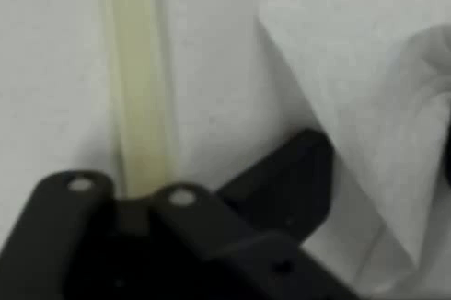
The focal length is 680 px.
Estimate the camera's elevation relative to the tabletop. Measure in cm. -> 12.9 cm
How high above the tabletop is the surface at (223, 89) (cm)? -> 0.0 cm
